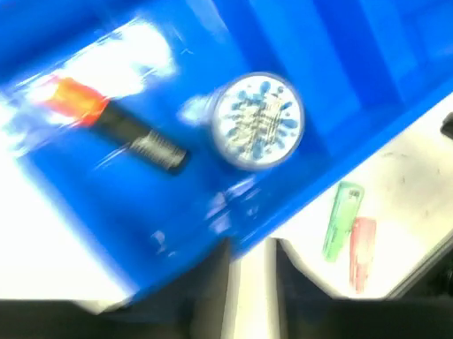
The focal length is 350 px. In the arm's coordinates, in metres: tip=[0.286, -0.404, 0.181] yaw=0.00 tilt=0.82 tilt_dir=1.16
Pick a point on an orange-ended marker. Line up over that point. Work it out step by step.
Orange-ended marker: at (121, 126)
Spot straight below the gripper: (186, 199)
Offset right in the image ≈ -0.048 m
Offset up in the image ≈ 0.058 m
Image right, in the arm's axes = (cos(yaw), sin(yaw)) = (cos(0.00), sin(0.00)) = (1.000, 0.000)
Image up, in the arm's axes = (-sin(yaw), cos(yaw)) = (0.000, 1.000)
Move = offset right × image right + offset up × image up = -0.048 × (1.000, 0.000) + 0.058 × (0.000, 1.000) = (-0.048, 0.058) m
Target = tip + move = (0.286, -0.404) + (-0.048, 0.058) = (0.238, -0.346) m
Distance to move = √((-0.048)² + 0.058²) = 0.075 m
Lined up before the move (within 0.02 m)? 0.075 ≥ 0.02, so no
